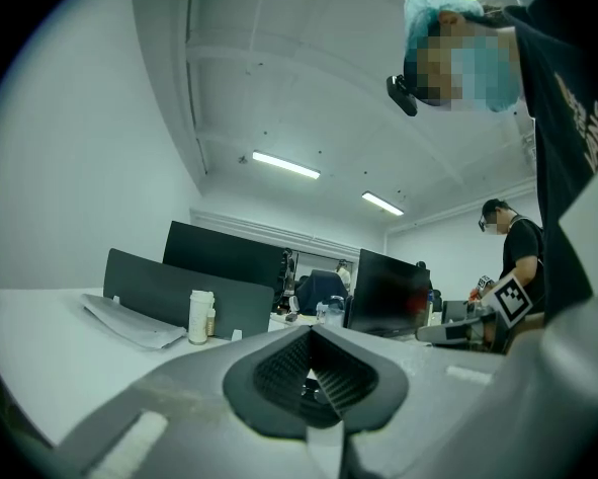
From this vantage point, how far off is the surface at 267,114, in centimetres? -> 205.4 cm
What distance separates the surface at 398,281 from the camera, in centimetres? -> 64.1 cm
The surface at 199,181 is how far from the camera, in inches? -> 120.0 in
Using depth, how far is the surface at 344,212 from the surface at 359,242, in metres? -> 0.911 m
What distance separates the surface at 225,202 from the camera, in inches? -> 128.4 in
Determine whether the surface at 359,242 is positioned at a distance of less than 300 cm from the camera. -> no
